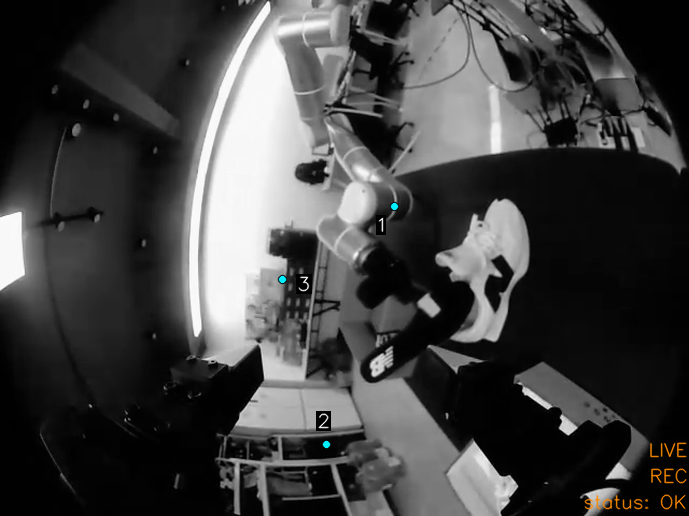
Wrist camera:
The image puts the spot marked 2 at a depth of 7.6 ft.
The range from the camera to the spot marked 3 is 10.1 ft.
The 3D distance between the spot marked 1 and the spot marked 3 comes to 8.9 ft.
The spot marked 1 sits 1.8 ft from the camera.
